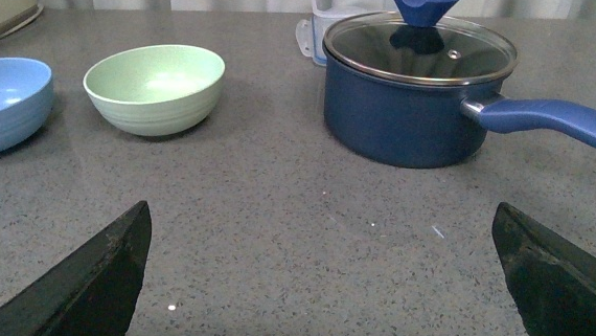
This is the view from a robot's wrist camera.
How far left/right must the TCP travel to sit in line with the green bowl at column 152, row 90?
1. left by 0.152 m
2. right by 0.152 m
Answer: 1. left by 0.152 m
Relative to the TCP, is the long handle at column 501, row 114 off to the right?
1. Yes
2. No
Answer: 1. Yes
How much farther forward along the gripper's axis is the green bowl than the fingertips?
1. 0.342 m
2. 0.179 m
3. 0.094 m
Answer: 1. 0.342 m
What is the forward (approach-axis) distance from the jaw tips to the long handle at column 501, row 114?
1. 0.182 m
2. 0.263 m
Answer: 1. 0.182 m
